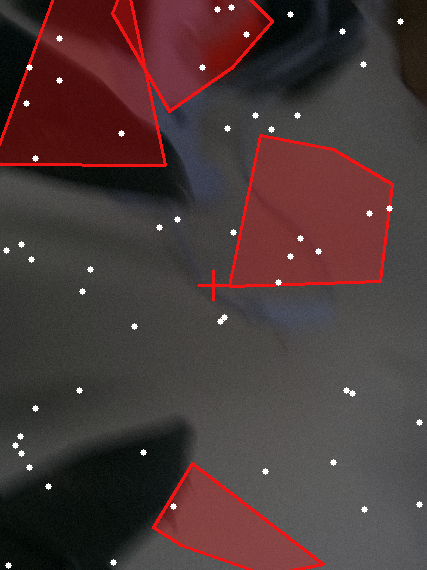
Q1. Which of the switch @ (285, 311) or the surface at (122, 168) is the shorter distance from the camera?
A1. The surface at (122, 168).

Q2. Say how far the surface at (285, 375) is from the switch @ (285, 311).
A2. Around 1.6 inches.

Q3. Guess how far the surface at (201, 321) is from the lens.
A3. Around 7.6 inches.

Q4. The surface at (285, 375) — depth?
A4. Around 8.5 inches.

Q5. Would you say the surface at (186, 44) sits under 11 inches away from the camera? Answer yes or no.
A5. Yes.

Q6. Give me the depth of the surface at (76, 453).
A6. Around 3.4 inches.

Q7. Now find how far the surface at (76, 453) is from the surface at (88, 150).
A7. Around 2.8 inches.

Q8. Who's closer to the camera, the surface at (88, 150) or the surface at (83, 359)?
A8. The surface at (88, 150).

